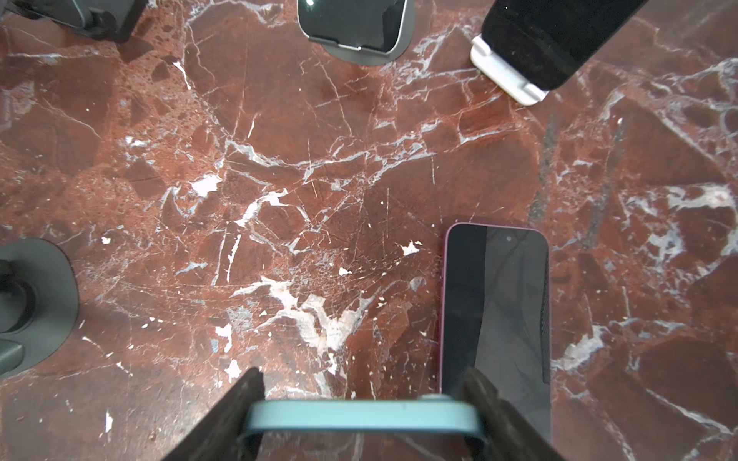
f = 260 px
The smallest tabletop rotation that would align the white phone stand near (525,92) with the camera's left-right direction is 42°.
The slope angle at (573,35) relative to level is 67°.
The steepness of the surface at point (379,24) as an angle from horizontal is 57°.
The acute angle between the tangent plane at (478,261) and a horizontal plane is 2°.
